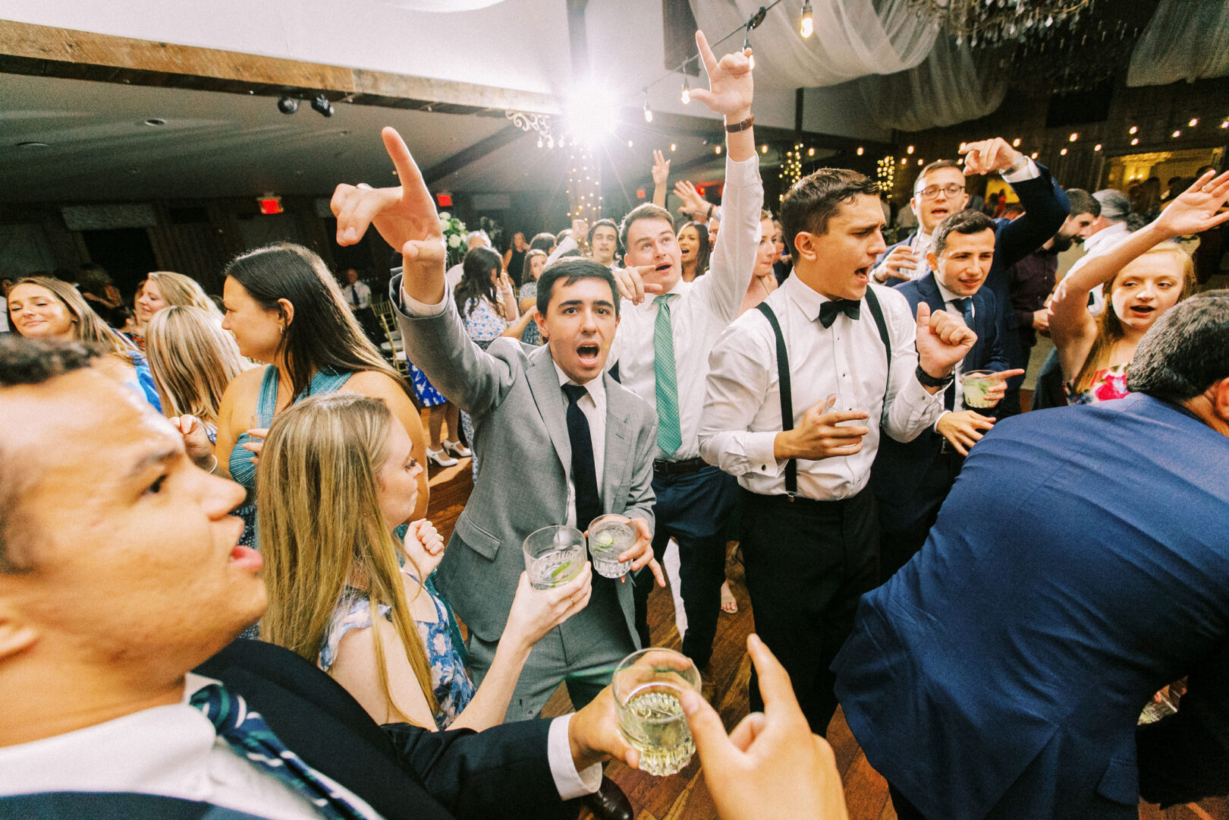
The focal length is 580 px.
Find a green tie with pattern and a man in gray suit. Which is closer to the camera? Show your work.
Green tie with pattern: at (665, 379), depth ≈ 171.6 cm
Man in gray suit: at (523, 438), depth ≈ 118.8 cm
Compare the depths: 118.8 < 171.6
Closer: man in gray suit
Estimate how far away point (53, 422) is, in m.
0.502
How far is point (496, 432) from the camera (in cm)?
120.0
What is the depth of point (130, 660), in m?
0.518
